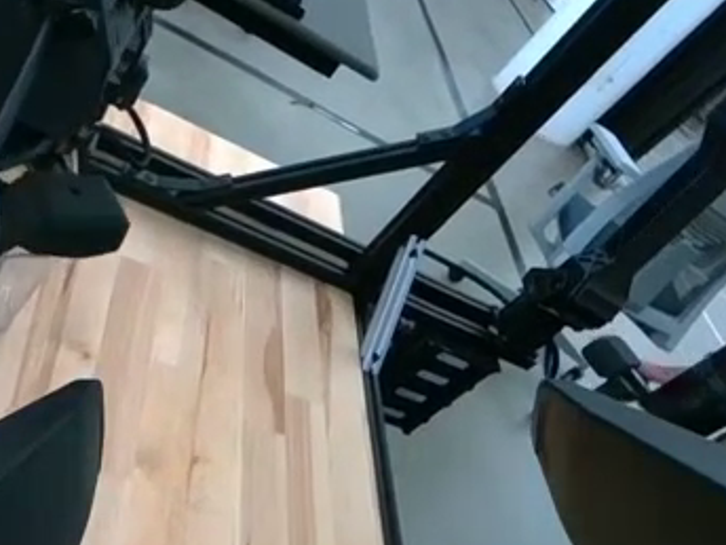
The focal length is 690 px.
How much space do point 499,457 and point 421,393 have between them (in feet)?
4.714

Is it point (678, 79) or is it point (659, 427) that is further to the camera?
point (678, 79)

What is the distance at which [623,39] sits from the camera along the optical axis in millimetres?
617

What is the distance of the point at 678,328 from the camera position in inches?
94.75

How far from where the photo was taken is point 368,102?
3.324 m

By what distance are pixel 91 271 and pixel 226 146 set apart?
307mm

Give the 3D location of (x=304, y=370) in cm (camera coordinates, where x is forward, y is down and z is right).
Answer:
(66.8, 9.6, -5.9)

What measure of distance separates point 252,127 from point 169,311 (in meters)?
2.039

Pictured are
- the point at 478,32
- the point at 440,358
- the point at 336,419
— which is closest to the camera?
the point at 336,419

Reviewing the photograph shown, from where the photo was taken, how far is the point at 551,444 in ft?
0.349

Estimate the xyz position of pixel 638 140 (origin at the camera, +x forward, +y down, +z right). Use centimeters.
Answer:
(407.3, -73.2, 150.5)

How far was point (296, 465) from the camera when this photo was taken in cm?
58.4

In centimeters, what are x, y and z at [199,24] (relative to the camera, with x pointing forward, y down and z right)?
(282.8, -104.6, -69.3)

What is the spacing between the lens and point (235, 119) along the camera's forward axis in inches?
99.21

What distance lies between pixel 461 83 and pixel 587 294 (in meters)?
3.637

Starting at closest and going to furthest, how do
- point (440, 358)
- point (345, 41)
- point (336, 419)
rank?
point (336, 419)
point (440, 358)
point (345, 41)

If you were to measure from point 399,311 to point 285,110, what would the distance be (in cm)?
218.8

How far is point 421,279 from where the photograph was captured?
2.826 ft

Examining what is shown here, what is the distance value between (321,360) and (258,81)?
234.1 centimetres

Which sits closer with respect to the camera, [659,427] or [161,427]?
[659,427]

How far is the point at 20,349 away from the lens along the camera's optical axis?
0.483 metres

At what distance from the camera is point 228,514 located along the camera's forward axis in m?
0.510

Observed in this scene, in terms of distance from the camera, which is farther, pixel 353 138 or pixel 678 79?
pixel 678 79
